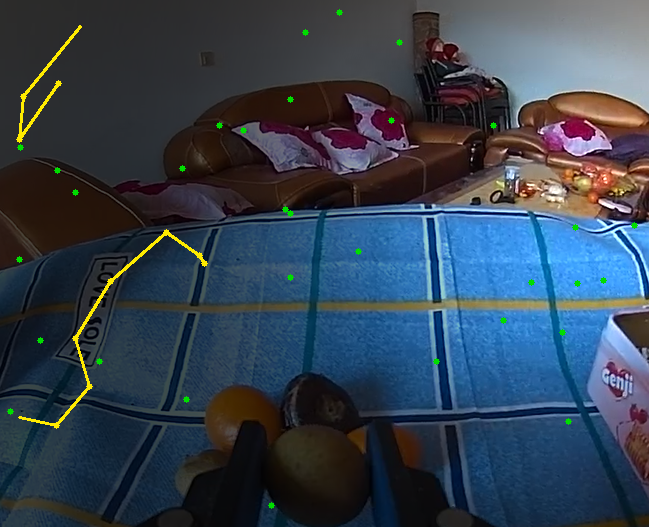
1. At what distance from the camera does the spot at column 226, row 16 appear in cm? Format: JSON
{"value_cm": 246.3}
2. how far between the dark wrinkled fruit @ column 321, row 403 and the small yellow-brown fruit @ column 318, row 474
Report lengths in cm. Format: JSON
{"value_cm": 11.0}
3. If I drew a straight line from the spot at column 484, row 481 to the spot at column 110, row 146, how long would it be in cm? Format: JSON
{"value_cm": 236.4}
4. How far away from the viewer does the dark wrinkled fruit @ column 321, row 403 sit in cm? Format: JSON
{"value_cm": 20.4}
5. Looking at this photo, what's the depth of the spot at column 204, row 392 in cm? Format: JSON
{"value_cm": 24.8}
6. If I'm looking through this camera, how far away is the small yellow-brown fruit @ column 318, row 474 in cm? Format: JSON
{"value_cm": 9.6}
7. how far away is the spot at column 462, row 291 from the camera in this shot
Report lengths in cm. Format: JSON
{"value_cm": 28.1}
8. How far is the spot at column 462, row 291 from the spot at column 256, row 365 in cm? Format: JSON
{"value_cm": 13.5}
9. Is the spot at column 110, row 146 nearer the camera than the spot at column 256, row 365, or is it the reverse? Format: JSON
{"value": "spot at column 256, row 365"}
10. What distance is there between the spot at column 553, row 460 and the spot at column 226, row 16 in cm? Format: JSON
{"value_cm": 287.8}
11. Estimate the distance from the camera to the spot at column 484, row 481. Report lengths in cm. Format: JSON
{"value_cm": 18.0}
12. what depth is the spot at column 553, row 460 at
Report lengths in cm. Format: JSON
{"value_cm": 18.3}
